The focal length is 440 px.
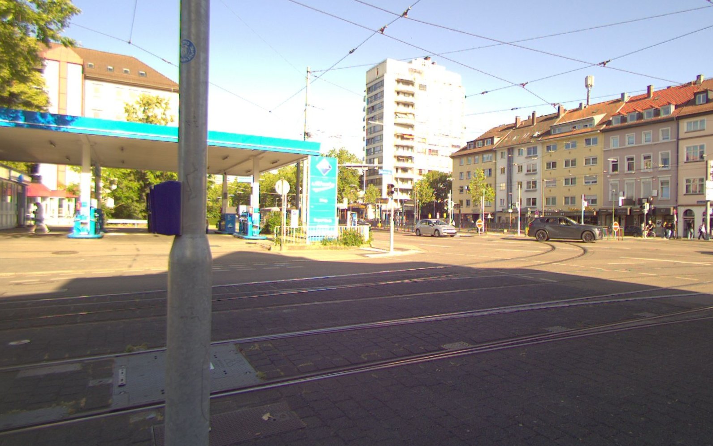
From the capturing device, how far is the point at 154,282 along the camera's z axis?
904 cm

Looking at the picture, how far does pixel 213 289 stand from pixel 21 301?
2.70m

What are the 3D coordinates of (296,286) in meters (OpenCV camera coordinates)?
(-1.13, 1.16, 8.46)

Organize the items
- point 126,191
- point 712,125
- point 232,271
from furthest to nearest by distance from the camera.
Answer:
1. point 712,125
2. point 126,191
3. point 232,271

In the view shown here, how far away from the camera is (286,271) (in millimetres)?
10704

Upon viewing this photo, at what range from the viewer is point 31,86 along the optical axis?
1812 inches

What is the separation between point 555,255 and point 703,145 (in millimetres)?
49031

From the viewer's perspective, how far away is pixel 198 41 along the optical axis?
1705 mm

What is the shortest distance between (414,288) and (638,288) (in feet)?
14.8

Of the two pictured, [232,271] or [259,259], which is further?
[259,259]

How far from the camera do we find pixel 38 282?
9.23 meters

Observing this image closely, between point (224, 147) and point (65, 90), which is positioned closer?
point (224, 147)

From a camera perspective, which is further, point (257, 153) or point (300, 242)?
point (257, 153)

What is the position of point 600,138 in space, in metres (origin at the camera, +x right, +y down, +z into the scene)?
(35.11, -11.64, 61.36)

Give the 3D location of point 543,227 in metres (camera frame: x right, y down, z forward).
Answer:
(12.62, 0.28, 29.13)

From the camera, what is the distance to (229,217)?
1269 inches

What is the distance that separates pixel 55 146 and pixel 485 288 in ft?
85.5

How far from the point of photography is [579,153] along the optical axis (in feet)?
211

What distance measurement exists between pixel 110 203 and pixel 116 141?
33790mm

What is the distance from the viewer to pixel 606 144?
60.3 metres

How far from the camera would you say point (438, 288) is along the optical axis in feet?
27.5

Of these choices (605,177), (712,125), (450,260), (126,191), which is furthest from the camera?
(605,177)

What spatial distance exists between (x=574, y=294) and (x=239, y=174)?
126ft
